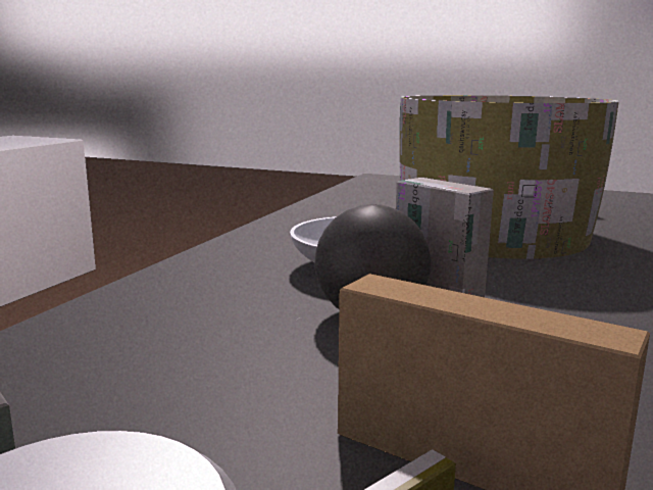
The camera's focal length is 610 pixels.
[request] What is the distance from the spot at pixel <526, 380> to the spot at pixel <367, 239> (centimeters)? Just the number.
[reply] 14.5
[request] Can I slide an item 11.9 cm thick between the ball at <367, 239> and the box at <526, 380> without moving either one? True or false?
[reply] False
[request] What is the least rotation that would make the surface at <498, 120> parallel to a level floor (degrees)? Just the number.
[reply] 90
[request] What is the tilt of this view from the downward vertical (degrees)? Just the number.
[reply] 75
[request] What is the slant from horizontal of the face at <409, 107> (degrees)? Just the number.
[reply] 90
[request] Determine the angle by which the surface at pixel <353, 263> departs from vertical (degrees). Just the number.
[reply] 13
